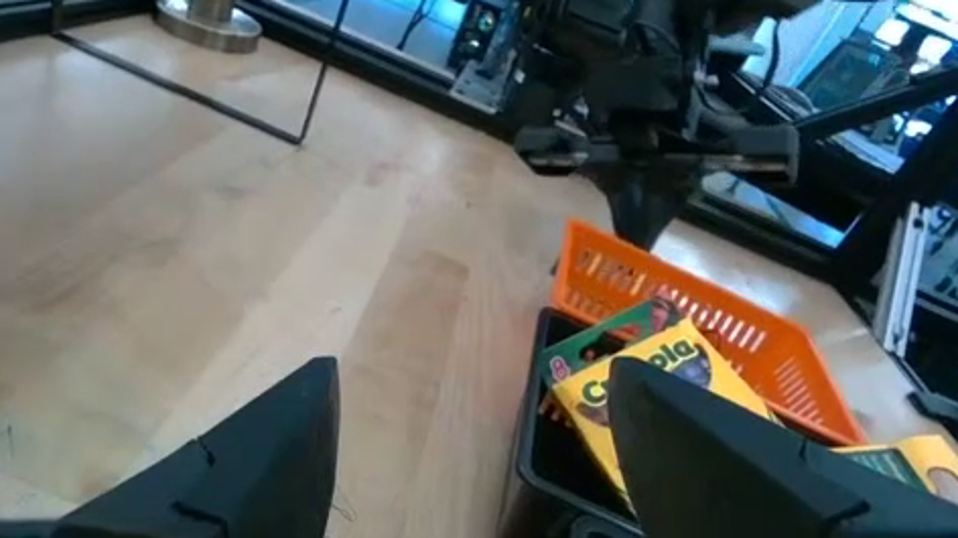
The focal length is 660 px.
### Is the claw right of the yellow-and-green crayon box located at (674, 350)? Yes or no?
No

### Image-frame direction for moving the orange tray located at (611, 277) into line with the gripper: left or right?
Left

### If the gripper were moved 0.1 meters forward, would its fingertips stop short of the orange tray located at (611, 277)? Yes or no?
Yes

